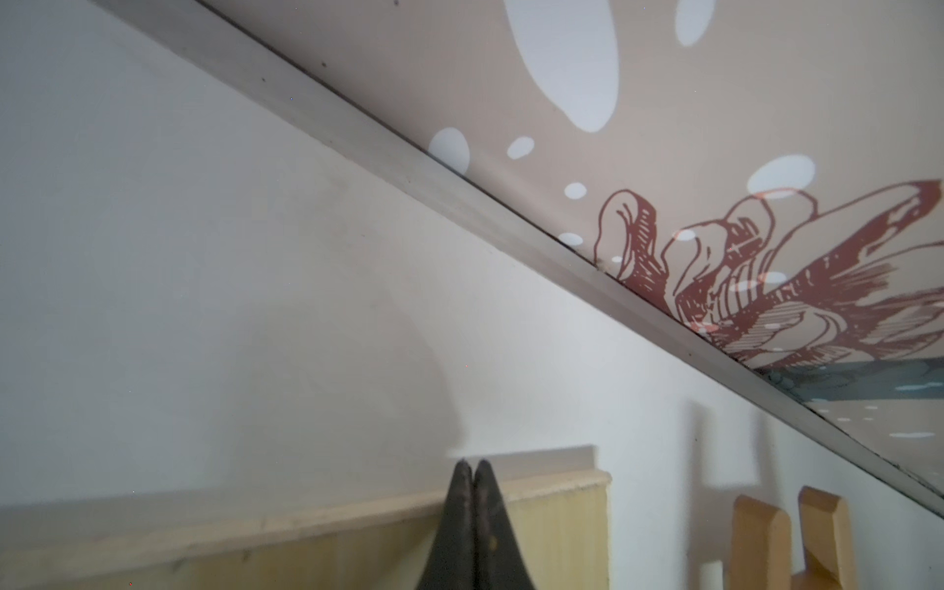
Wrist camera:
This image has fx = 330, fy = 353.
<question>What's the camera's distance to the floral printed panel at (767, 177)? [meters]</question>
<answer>0.114 metres</answer>
